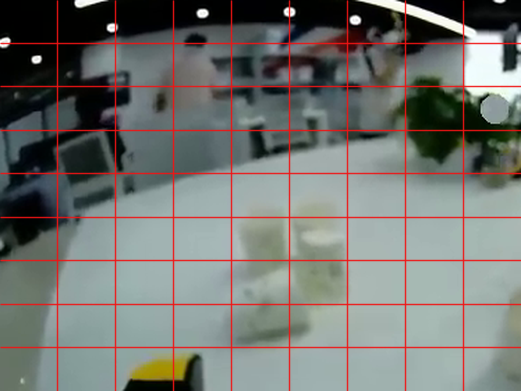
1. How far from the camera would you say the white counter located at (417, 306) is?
0.30 m
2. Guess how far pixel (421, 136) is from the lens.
0.75 m
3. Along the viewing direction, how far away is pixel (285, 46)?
5.18 m
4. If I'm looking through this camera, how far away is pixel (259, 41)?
5.01 m
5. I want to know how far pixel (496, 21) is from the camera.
3.55 m
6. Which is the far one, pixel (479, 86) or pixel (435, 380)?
pixel (479, 86)
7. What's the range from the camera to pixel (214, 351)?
0.30 m
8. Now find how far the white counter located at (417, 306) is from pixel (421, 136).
0.61 m
